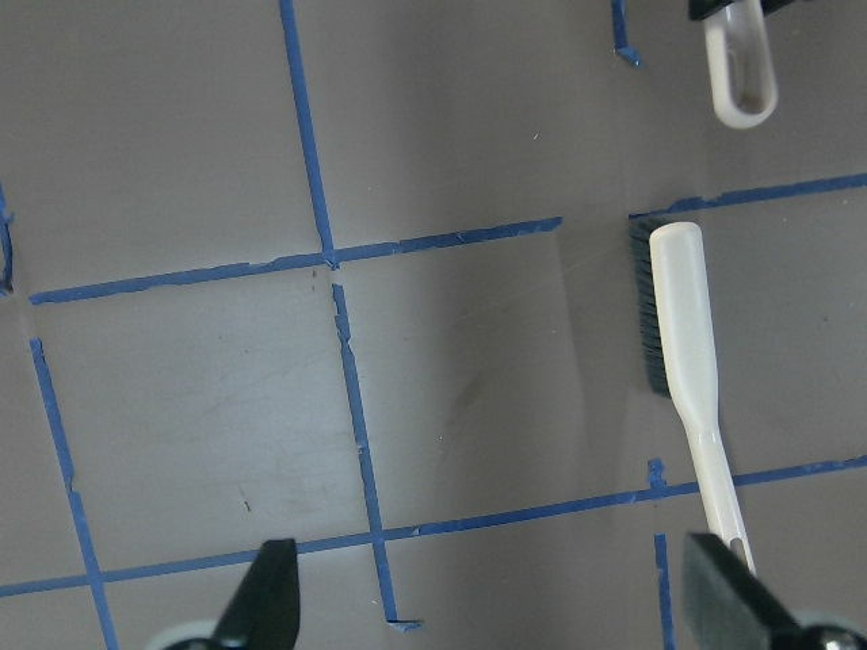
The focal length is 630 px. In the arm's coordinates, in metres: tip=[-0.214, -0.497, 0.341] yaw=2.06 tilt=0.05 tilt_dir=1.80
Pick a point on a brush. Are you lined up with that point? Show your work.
Brush: pixel (684, 325)
Going straight down, the gripper lands at: (435, 344)
Gap right in the image ≈ 0.179 m
Gap up in the image ≈ 0.018 m
Image right, in the arm's axes = (cos(yaw), sin(yaw)) = (cos(2.06), sin(2.06)) = (-0.470, 0.883)
Image up, in the arm's axes = (-sin(yaw), cos(yaw)) = (-0.883, -0.470)
Move = gap right * image right + gap up * image up = 0.179 * (-0.470, 0.883) + 0.018 * (-0.883, -0.470) = (-0.100, 0.150) m
New position = tip + move = (-0.214, -0.497) + (-0.100, 0.150) = (-0.314, -0.347) m
Length of the move = sqrt((-0.100)^2 + 0.150^2) = 0.180 m
Lined up (within 0.02 m)? 0.180 >= 0.02, so no
